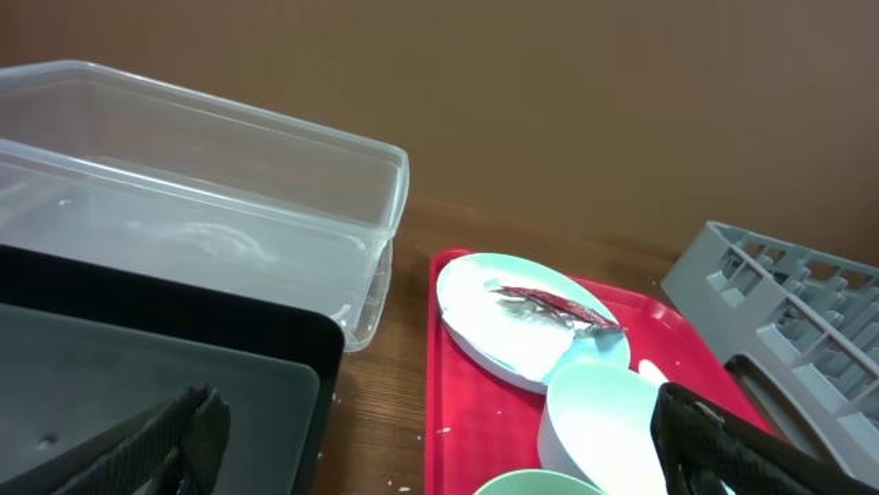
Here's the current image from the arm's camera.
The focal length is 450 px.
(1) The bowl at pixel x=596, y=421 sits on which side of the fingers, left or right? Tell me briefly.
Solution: Right, no doubt.
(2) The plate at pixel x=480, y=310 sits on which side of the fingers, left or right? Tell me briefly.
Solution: Right, no doubt.
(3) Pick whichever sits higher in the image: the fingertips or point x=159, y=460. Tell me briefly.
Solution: In the image, the fingertips appear higher than point x=159, y=460.
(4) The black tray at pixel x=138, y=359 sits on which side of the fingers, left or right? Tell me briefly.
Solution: Left, no doubt.
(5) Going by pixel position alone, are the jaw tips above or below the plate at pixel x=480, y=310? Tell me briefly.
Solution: In the frame, the jaw tips are below the plate at pixel x=480, y=310.
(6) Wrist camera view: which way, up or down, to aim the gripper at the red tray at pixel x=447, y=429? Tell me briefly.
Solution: Down, in the image.
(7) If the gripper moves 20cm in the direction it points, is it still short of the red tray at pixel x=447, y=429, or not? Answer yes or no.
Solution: no
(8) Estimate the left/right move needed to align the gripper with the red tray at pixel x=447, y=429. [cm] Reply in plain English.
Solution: 0.5cm to the right to line up with the red tray at pixel x=447, y=429.
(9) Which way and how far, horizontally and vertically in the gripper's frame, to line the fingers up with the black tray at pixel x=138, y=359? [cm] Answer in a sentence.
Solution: Aligning the claw with the black tray at pixel x=138, y=359 in gripper coordinates takes 18.7cm to the left and 11.0cm down.
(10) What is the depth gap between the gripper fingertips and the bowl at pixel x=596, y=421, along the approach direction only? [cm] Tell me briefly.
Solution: Still 17.0cm.
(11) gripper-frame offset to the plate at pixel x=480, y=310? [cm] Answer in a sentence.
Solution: Using the gripper's own axes, the move from the fingertips to the plate at pixel x=480, y=310 is 3.6cm to the right, 15.3cm down and 26.5cm forward.
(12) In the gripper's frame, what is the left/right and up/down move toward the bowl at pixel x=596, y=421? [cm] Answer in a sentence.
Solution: The in-plane displacement from the gripper axis to the bowl at pixel x=596, y=421 amounts to 11.7cm to the right and 18.8cm down.
